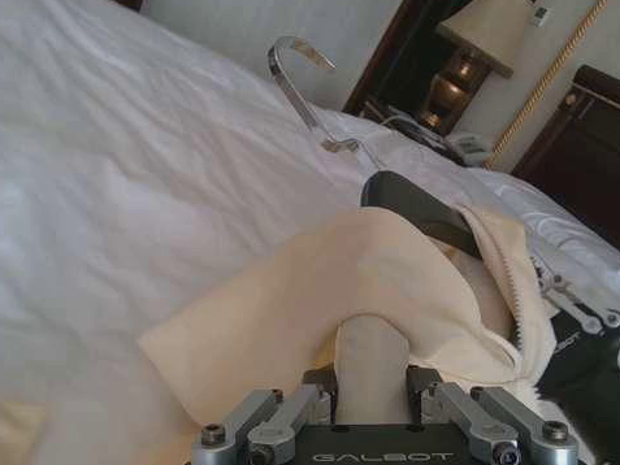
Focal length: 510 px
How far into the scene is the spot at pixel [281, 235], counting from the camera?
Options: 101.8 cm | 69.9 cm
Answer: 69.9 cm
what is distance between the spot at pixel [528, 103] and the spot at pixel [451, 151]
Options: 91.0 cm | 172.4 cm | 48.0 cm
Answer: 48.0 cm
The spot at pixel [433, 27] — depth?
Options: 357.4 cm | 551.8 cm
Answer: 357.4 cm
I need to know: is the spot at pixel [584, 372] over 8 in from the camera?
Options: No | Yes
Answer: Yes
